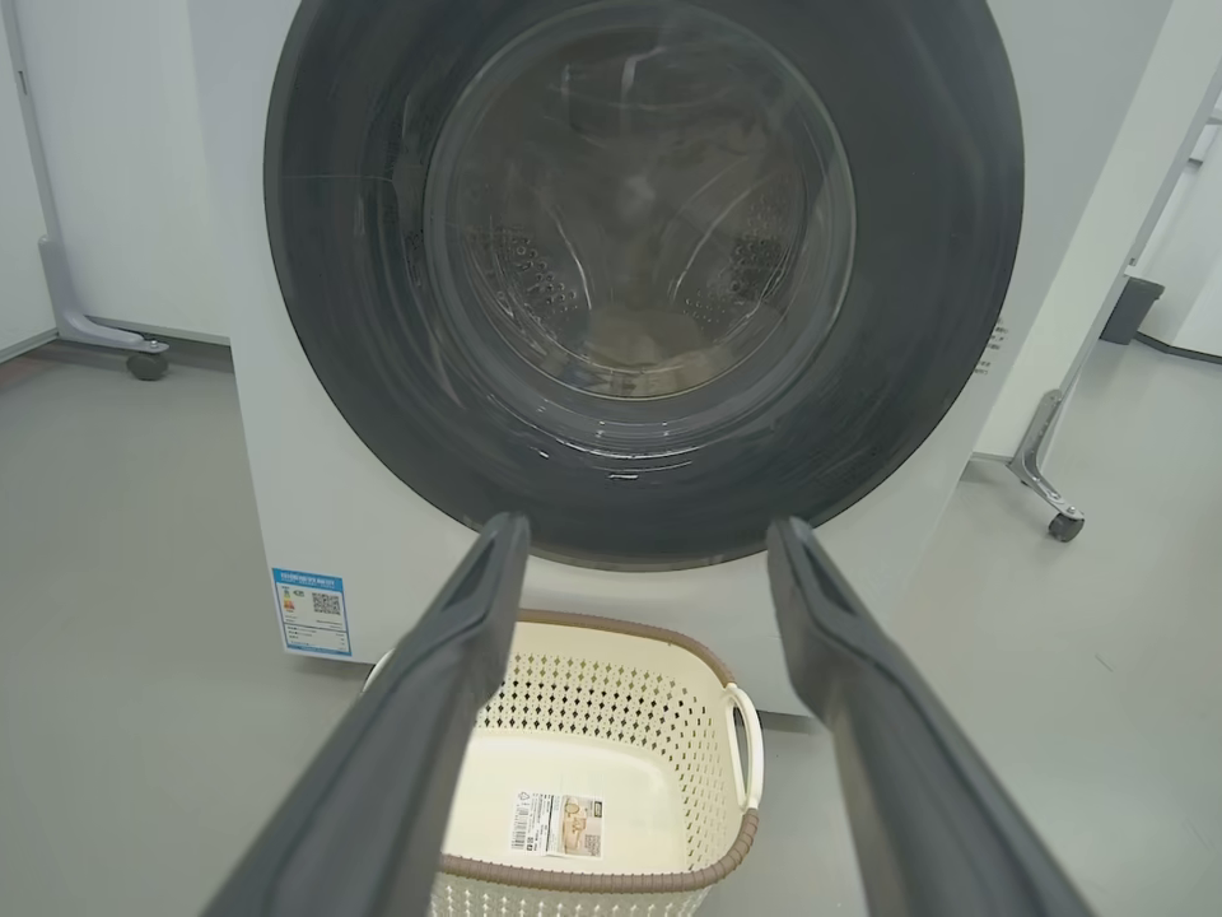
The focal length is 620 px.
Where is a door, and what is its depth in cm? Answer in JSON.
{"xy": [926, 256], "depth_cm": 40.5}
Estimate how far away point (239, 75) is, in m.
0.383
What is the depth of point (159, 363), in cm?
113.6
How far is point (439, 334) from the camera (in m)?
0.468
